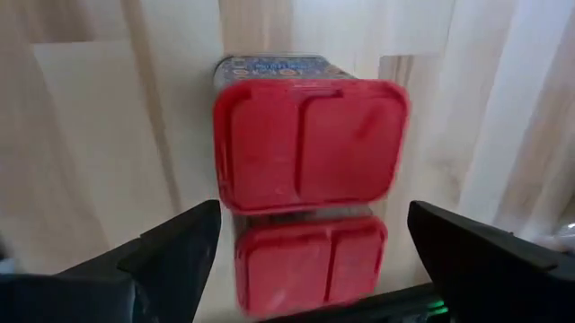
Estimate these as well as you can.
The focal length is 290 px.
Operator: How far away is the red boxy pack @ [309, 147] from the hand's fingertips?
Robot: 2.6 centimeters.
